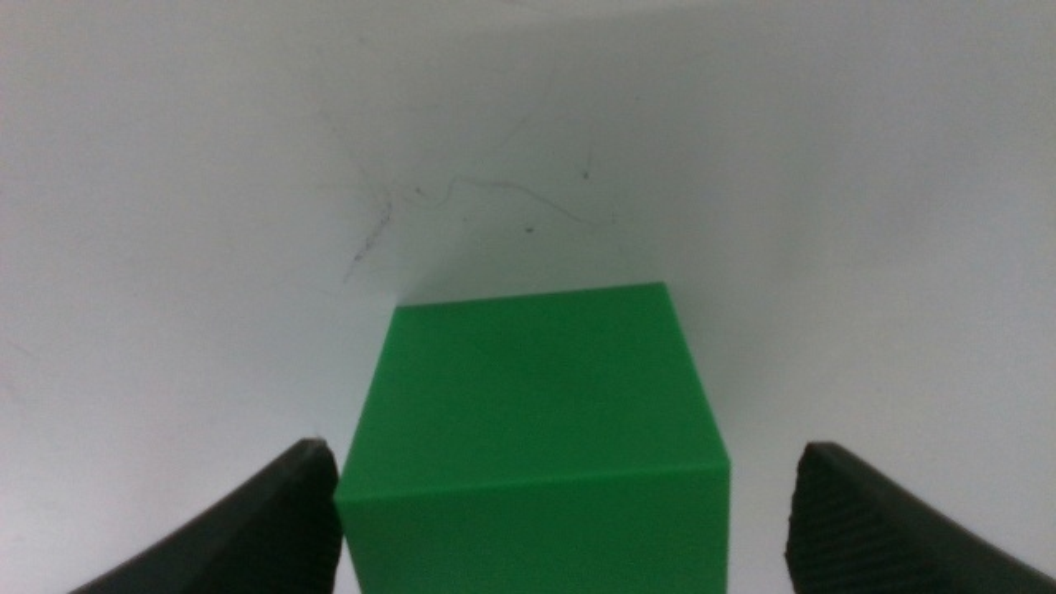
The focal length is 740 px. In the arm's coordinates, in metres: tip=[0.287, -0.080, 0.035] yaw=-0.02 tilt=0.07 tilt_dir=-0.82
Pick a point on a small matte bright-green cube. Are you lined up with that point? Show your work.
Small matte bright-green cube: at (537, 472)
Where the gripper would land: (551, 416)
Gap right in the picture ≈ -0.005 m
Gap up in the picture ≈ 0.022 m (as if seen from straight overhead; perspective puts the point's pixel below the landing spot)
Picture right, in the arm's axes = (cos(yaw), sin(yaw)) = (cos(-0.02), sin(-0.02)) = (1.000, -0.020)
Picture up, in the arm's axes = (-sin(yaw), cos(yaw)) = (0.020, 1.000)
Move = gap right × picture right + gap up × picture up = -0.005 × (1.000, -0.020) + 0.022 × (0.020, 1.000) = (-0.005, 0.022) m
New position = tip + move = (0.287, -0.080) + (-0.005, 0.022) = (0.282, -0.058) m
Length of the move = √((-0.005)² + 0.022²) = 0.023 m
Lined up (within 0.02 m)? 0.023 ≥ 0.02, so no
